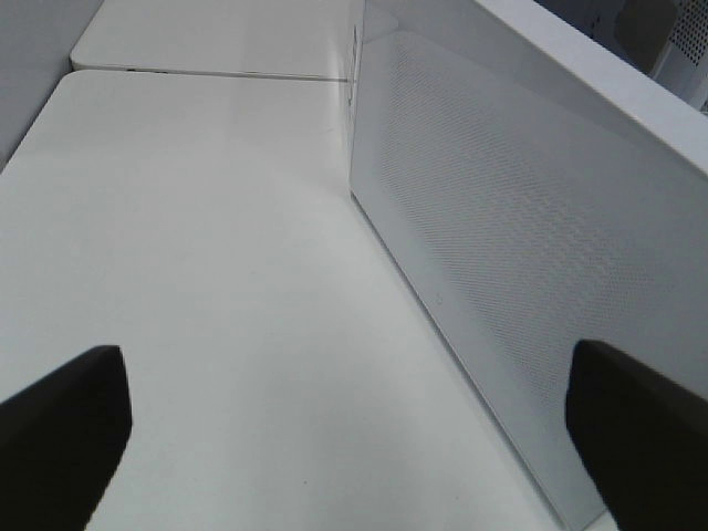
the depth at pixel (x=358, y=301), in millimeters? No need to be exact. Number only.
467
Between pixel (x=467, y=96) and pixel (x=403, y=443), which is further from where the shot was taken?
pixel (x=403, y=443)
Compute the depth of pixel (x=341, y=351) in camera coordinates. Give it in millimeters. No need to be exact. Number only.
433
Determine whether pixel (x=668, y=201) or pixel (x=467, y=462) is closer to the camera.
pixel (x=668, y=201)
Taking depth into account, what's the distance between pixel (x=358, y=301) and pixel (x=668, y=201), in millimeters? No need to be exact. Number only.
286
